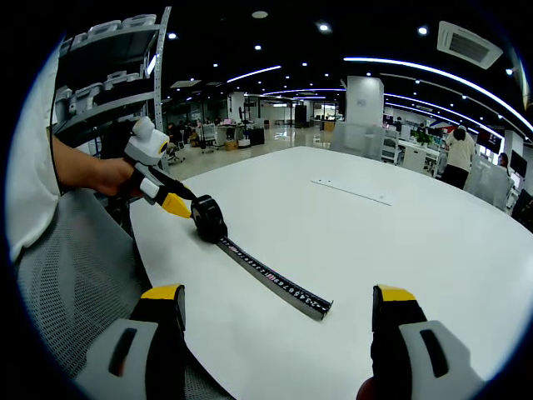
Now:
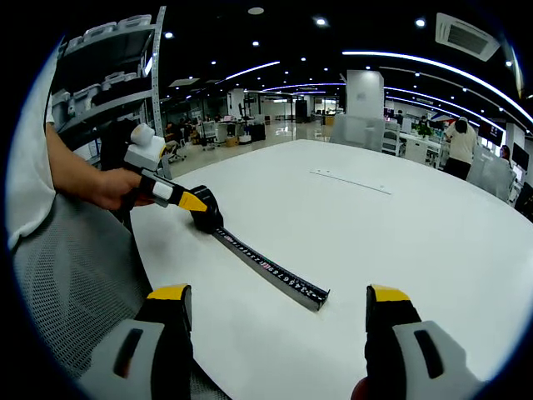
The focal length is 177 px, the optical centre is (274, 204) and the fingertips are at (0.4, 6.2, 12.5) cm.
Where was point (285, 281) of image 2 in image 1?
[290, 292]
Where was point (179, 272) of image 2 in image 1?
[181, 278]
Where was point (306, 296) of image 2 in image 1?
[310, 306]
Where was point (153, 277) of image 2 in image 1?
[157, 284]
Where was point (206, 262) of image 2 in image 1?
[210, 271]
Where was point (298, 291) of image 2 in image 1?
[303, 302]
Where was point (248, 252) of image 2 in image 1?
[253, 263]
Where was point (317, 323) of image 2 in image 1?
[321, 332]
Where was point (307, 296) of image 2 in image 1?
[312, 306]
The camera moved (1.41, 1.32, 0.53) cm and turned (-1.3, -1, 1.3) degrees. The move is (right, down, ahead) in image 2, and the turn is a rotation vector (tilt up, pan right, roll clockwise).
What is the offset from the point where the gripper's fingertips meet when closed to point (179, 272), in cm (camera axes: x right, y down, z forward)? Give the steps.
In image 1: (181, 278)
Lens distortion: too large to triangulate
Depth ≈ 25.3 cm
Right of the camera ≈ -16.0 cm
Down from the camera ≈ 11.4 cm
Offset = (right, down, depth) − fingertips = (-16.0, 11.4, 25.3) − (0.4, 6.2, 12.5) = (-16.4, 5.2, 12.8) cm
Would closing now pinch that exact spot? no
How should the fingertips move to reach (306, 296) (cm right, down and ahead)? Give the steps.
In image 1: (310, 306)
Lens distortion: too large to triangulate
Depth ≈ 19.9 cm
Right of the camera ≈ 4.0 cm
Down from the camera ≈ 11.5 cm
Offset = (right, down, depth) − fingertips = (4.0, 11.5, 19.9) − (0.4, 6.2, 12.5) = (3.6, 5.3, 7.4) cm
Would closing now pinch that exact spot? no
